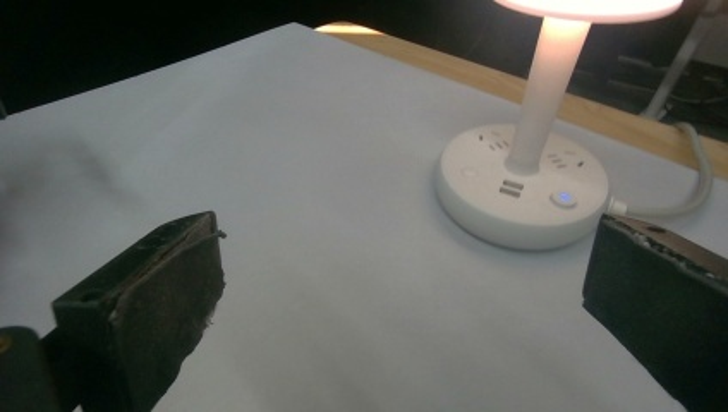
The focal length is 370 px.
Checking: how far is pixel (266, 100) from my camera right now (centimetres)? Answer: approx. 41.2 centimeters
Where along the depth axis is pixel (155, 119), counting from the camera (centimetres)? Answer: approx. 39.1 centimeters
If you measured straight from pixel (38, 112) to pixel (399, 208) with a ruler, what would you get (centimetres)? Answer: approx. 41.8 centimeters
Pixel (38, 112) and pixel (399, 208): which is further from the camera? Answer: pixel (38, 112)
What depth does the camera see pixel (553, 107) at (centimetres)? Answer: approx. 22.4 centimeters
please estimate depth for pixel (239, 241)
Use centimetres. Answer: approx. 26.6 centimeters
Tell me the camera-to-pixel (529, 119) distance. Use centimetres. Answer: approx. 23.5 centimeters
